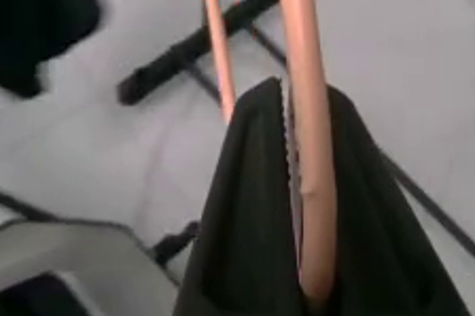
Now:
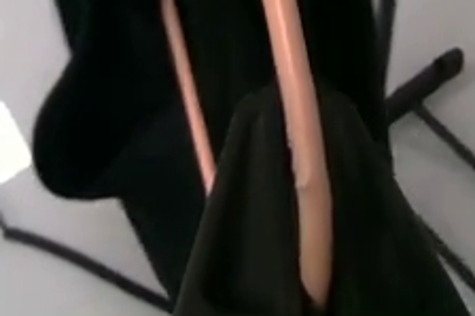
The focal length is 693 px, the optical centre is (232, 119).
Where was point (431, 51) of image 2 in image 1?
out of view
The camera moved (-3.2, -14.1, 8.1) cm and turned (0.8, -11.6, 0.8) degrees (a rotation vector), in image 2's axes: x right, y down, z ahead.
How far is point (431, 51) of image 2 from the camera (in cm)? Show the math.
Match in image 1: out of view, so can't triangulate
Depth ~ 126.5 cm
